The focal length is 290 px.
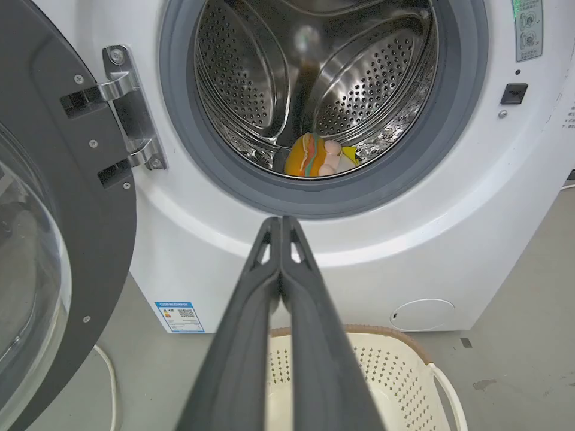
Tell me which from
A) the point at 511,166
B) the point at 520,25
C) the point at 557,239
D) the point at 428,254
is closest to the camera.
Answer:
the point at 520,25

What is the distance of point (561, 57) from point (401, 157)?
0.184 m

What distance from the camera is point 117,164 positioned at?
31.1 cm

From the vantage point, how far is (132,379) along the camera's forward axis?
568 millimetres

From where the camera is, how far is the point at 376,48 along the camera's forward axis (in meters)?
0.614

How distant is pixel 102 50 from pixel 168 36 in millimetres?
70

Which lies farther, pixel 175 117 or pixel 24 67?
pixel 175 117

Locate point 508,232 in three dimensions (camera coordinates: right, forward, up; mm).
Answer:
(307, 400, -24)

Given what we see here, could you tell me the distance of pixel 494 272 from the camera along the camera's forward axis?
1.496 ft

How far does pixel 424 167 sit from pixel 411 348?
0.272 m

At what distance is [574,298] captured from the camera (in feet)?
2.094

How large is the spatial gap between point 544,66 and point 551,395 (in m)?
0.562

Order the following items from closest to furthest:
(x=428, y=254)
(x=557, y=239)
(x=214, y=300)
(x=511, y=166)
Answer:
(x=511, y=166) → (x=428, y=254) → (x=214, y=300) → (x=557, y=239)

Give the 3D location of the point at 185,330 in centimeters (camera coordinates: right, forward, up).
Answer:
(-21.0, 59.5, -23.4)

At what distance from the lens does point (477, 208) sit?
0.374 meters

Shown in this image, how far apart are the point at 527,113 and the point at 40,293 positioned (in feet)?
1.754

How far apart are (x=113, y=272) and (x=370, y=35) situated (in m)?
0.636

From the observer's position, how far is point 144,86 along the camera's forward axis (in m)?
0.311

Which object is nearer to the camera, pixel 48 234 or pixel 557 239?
pixel 48 234

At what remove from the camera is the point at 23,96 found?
0.217 m

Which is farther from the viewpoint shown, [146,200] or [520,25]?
[146,200]

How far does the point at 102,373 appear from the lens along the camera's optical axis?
1.902ft

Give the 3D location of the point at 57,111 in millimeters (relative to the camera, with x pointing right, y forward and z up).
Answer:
(-197, 241, 89)
